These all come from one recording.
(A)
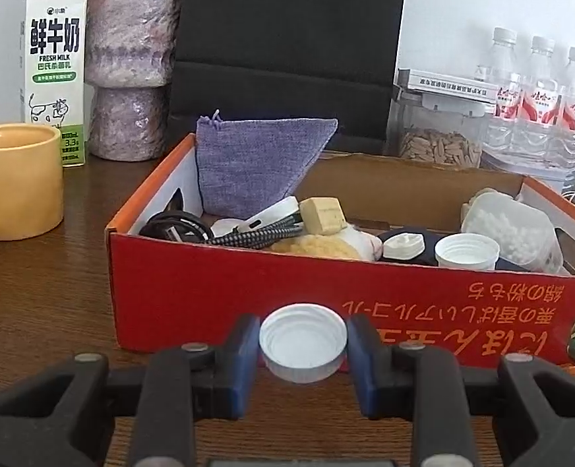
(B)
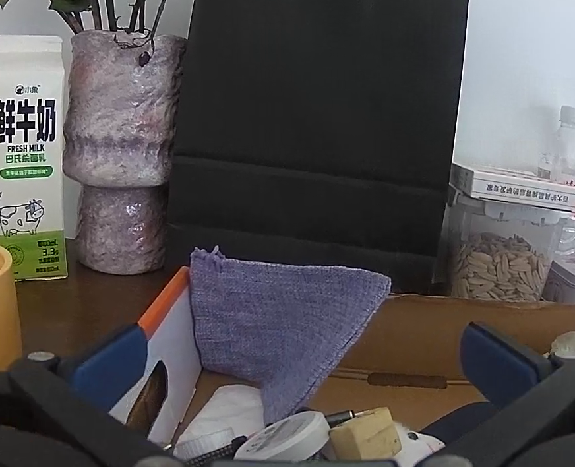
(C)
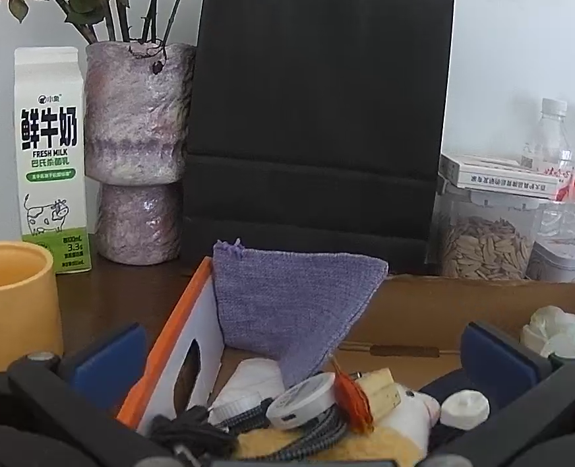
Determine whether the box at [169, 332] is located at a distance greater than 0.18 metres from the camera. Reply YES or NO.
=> YES
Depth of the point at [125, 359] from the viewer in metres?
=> 0.117 metres
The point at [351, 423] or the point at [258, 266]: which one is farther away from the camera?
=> the point at [258, 266]
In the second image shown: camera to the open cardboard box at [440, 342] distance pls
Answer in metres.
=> 0.331 metres
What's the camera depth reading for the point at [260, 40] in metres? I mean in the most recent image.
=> 0.459 metres
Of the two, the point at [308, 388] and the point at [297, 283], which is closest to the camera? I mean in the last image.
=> the point at [308, 388]
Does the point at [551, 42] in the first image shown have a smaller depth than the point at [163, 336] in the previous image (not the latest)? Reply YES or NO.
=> NO
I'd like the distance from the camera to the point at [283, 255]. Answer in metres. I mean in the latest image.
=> 0.324 metres
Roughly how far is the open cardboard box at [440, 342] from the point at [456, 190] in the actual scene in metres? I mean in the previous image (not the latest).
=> 0.160 metres
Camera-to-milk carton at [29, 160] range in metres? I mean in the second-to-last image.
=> 0.405 metres
